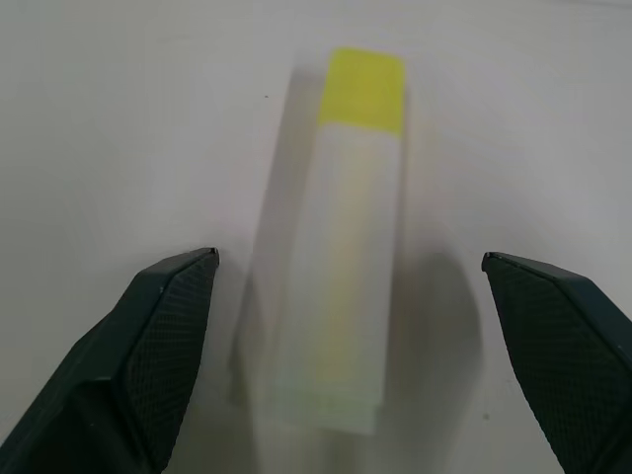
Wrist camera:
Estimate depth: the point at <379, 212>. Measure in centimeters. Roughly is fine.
10
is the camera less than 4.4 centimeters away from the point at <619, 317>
no
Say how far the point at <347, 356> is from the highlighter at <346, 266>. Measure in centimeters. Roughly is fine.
2
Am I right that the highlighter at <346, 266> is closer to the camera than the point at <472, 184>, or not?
yes
